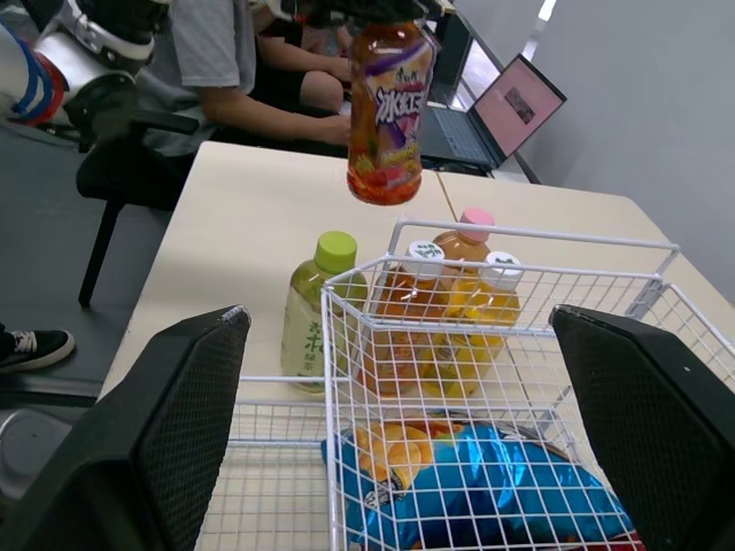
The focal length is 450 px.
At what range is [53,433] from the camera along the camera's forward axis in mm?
416

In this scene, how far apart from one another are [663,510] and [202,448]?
7.3 cm

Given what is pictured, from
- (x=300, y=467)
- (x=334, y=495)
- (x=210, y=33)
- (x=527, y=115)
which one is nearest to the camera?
(x=334, y=495)

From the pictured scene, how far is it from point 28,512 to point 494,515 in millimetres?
270

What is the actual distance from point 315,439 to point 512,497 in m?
0.168

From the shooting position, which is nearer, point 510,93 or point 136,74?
point 136,74

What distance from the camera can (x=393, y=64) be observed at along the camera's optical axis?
28.0 cm

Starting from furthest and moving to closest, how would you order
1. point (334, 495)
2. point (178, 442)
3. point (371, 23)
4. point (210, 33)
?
1. point (210, 33)
2. point (371, 23)
3. point (334, 495)
4. point (178, 442)

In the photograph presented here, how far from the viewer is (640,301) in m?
0.316

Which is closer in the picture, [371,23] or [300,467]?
[371,23]

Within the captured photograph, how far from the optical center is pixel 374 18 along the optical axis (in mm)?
275

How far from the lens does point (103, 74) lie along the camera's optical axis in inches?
13.63

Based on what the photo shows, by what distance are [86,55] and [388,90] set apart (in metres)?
0.236

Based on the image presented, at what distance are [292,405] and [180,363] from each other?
332 mm

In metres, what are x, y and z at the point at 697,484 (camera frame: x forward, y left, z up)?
(0.061, -0.045, -0.028)

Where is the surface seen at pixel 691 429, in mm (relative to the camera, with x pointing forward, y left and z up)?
(61, -45, -21)

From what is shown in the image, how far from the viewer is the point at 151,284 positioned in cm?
47.3

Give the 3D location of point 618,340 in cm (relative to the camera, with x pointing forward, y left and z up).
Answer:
(7.8, -4.4, -1.1)

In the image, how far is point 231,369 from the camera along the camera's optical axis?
0.090m

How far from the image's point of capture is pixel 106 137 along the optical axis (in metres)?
0.374

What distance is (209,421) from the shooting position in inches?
3.04

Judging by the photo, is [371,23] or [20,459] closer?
[371,23]

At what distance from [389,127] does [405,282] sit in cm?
11.9
